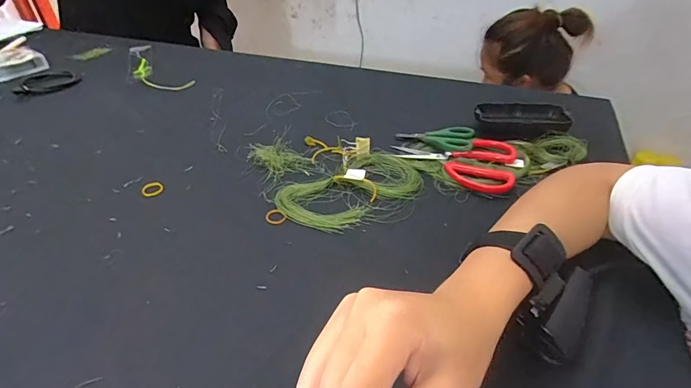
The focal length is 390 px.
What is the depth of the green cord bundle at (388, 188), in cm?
41.8
